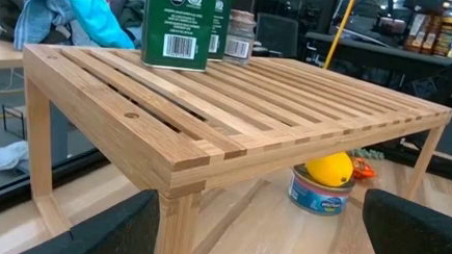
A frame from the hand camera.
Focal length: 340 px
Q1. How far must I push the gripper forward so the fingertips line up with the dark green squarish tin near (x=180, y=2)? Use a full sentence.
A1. Depth-wise, along the approach, the dark green squarish tin near (x=180, y=2) lies in front of the fingers by 21.5 cm.

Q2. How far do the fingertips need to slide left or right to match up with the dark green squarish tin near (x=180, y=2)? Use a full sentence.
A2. The TCP must translate sideways to align with the dark green squarish tin near (x=180, y=2), by 5.0 cm to the left.

